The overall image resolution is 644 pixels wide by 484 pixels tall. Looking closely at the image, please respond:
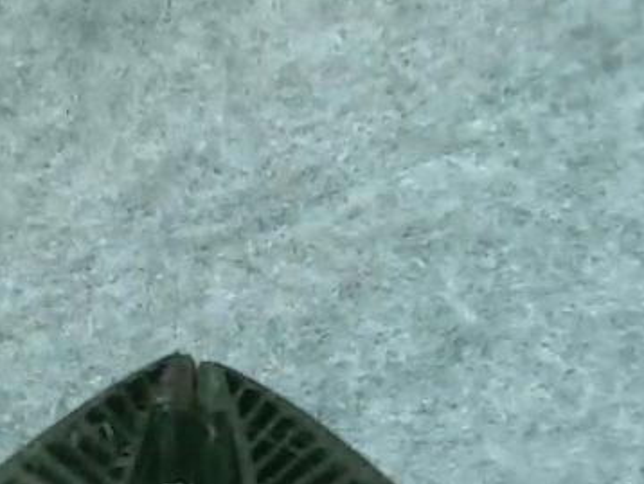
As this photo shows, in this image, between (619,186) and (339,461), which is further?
(619,186)

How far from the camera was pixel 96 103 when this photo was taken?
0.18 meters

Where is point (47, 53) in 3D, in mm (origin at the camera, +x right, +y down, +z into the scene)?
(-64, -44, 185)

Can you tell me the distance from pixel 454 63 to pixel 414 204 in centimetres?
3.3

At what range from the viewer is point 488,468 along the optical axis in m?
0.17

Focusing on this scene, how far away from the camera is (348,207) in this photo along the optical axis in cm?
17.7

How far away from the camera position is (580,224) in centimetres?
17.5

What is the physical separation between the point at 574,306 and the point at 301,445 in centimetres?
8.5

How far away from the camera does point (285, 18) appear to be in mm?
184

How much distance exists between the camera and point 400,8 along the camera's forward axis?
0.18 metres

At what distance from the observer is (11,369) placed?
174 mm

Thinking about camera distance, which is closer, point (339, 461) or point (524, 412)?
point (339, 461)

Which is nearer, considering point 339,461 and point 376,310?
point 339,461

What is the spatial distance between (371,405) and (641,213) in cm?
6.8

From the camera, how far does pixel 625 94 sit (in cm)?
17.9

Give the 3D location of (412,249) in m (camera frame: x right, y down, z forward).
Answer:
(0.019, 0.002, 0.175)

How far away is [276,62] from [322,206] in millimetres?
35

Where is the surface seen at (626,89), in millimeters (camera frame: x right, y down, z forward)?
(64, -33, 179)

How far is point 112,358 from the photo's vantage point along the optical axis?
0.17 meters
